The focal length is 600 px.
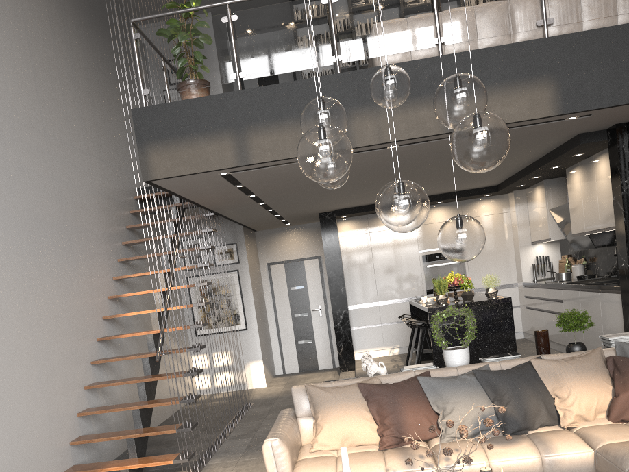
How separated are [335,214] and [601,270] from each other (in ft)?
12.5

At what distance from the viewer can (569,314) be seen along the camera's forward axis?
481cm

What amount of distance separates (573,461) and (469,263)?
620 centimetres

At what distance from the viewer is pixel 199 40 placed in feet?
17.5

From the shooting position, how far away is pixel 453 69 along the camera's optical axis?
5.10 m

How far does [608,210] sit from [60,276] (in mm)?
5654

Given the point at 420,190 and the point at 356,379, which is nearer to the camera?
the point at 420,190

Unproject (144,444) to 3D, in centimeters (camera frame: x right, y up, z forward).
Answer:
(-164, -199, 553)

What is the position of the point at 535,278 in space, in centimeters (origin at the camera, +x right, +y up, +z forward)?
(336, -65, 920)

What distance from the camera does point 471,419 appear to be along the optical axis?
4.06 metres

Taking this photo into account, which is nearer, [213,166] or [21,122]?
[213,166]

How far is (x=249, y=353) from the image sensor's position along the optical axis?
380 inches

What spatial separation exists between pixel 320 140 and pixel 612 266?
6.19 metres

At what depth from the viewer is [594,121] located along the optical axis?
5507mm

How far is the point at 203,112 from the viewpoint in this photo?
5208 mm

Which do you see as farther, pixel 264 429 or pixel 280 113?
pixel 264 429

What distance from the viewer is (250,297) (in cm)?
971

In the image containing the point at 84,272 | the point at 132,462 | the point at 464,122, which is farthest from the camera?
the point at 84,272

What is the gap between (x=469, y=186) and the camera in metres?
8.93

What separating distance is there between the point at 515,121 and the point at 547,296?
3.90 m

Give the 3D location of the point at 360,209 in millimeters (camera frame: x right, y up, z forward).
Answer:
(704, 390, 9363)

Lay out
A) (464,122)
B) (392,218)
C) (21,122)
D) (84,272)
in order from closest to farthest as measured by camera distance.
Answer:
(464,122)
(392,218)
(21,122)
(84,272)

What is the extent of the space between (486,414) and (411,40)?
304cm
